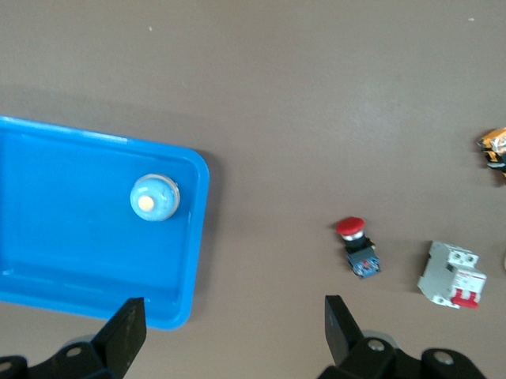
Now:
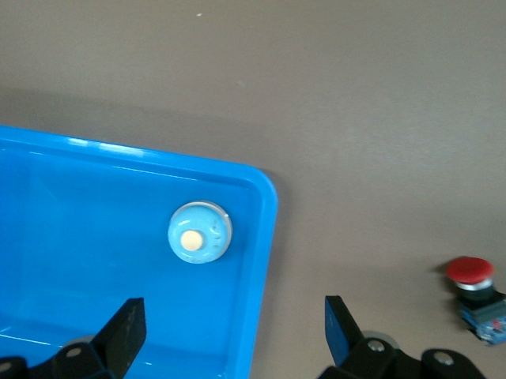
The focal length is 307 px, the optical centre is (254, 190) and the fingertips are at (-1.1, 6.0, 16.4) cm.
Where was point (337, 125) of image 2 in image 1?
[259, 118]
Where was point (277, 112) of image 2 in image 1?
[213, 107]
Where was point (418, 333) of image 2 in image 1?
[317, 273]
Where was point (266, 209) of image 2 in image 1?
[201, 181]
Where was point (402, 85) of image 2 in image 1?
[308, 88]
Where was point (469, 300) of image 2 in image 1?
[349, 247]
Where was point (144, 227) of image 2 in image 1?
[113, 194]
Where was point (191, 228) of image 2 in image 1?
[146, 194]
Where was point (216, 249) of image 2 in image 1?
[165, 210]
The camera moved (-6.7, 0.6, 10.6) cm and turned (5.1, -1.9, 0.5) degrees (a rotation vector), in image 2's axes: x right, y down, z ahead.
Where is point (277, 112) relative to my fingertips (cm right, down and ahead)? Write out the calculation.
Same point in image 1: (213, 107)
Lens distortion: small
Without the rotation = (213, 107) rotated by (-5.1, 1.9, -0.5) degrees = (223, 136)
Shift in x = 223 - 277 = -54 px
Pixels from centre = 223 - 254 = -31 px
Depth = (focal length · move right - pixels from centre · move ahead) / shift = (307 · (-6.7) - (-31) · 10.6) / (-54) = (-2056.9 - (-328.6)) / (-54) = -1728.3 / (-54) = 32.0 cm
Right of the camera = (x - centre x) · depth / focal length = (277 - 254) · 32.0 / 307 = 2.4 cm
Down from the camera = (y - centre y) · depth / focal length = (112 - 190) · 32.0 / 307 = -8.1 cm
From the fingertips = (right, down, depth) - fingertips = (2.4, -8.1, 32.0) - (-1.1, 6.0, 16.4) = (3.5, -14.1, 15.6) cm
Between the fingers? no
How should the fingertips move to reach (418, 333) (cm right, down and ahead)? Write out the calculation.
Same point in image 1: (317, 273)
Lens distortion: small
Without the rotation = (317, 273) rotated by (-5.1, 1.9, -0.5) degrees = (331, 303)
Shift in x = 331 - 418 = -87 px
Pixels from centre = 331 - 254 = 77 px
Depth = (focal length · move right - pixels from centre · move ahead) / shift = (307 · (-6.7) - 77 · 10.6) / (-87) = (-2056.9 - 816.2) / (-87) = -2873.1 / (-87) = 33.0 cm
Right of the camera ≈ 17.8 cm
Down from the camera ≈ 15.6 cm
From the fingertips = (right, down, depth) - fingertips = (17.8, 15.6, 33.0) - (-1.1, 6.0, 16.4) = (18.9, 9.6, 16.6) cm
Between the fingers? no
